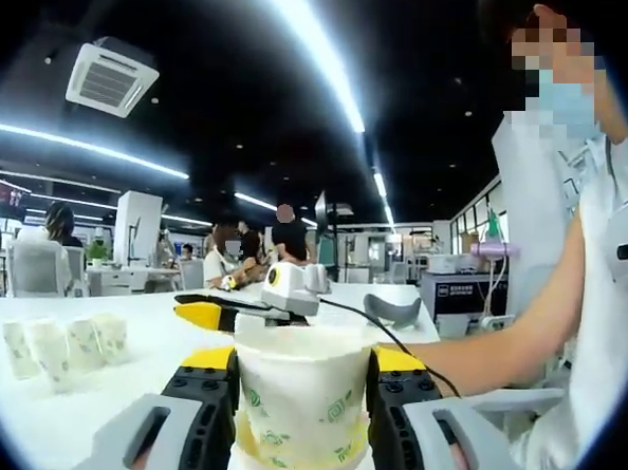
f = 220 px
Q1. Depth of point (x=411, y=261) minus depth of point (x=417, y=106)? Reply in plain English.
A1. Roughly 3.08 metres.

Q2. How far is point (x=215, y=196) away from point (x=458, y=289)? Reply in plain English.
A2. approx 5.31 metres

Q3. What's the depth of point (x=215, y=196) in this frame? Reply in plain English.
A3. 5.09 metres.

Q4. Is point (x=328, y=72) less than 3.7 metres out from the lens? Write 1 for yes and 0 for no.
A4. 1

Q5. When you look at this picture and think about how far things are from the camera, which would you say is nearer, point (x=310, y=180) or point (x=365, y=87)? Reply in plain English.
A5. Point (x=365, y=87) is closer.

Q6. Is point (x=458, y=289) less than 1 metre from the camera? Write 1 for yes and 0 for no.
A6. 0

